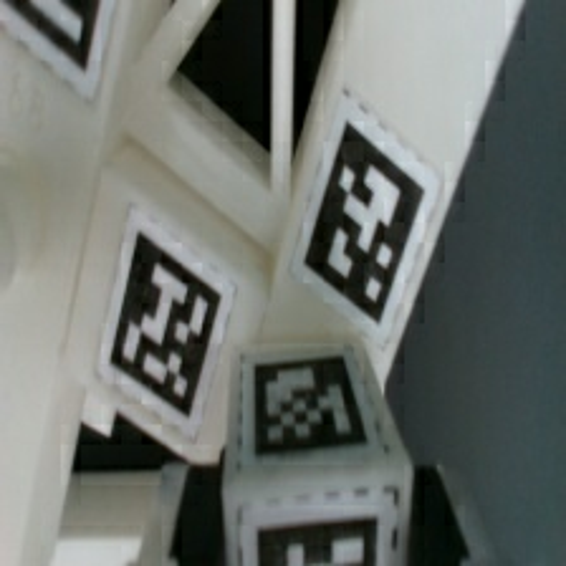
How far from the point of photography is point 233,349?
97 millimetres

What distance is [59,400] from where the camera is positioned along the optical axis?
0.102 meters

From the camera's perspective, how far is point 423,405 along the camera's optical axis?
20.8 centimetres

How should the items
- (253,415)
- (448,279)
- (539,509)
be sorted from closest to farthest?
(253,415) < (448,279) < (539,509)

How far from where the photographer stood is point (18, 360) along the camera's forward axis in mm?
97

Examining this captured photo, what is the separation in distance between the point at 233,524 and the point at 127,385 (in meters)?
0.048

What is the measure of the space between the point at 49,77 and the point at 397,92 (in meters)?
0.074

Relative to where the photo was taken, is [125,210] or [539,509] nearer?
[125,210]

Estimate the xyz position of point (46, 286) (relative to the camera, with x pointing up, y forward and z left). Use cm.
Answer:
(-0.1, 9.3, 5.6)

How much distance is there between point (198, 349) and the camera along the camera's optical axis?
0.097 metres

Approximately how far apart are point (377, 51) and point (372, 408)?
0.139 feet

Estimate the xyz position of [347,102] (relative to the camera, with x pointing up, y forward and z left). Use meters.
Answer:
(0.022, 0.087, -0.013)

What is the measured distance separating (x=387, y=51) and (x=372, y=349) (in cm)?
3.9

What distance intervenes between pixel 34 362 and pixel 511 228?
194 mm

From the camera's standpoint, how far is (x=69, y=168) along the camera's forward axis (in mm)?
88

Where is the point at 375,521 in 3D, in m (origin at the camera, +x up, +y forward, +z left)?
(-0.022, 0.065, -0.014)

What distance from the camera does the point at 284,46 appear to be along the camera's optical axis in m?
0.092

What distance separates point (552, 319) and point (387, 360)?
0.149 metres

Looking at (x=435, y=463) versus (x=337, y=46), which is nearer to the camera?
(x=337, y=46)

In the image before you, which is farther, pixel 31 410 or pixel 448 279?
pixel 448 279

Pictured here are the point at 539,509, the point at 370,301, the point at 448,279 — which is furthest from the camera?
the point at 539,509

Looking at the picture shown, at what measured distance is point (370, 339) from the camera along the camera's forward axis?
97 mm

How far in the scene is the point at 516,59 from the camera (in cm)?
17.5
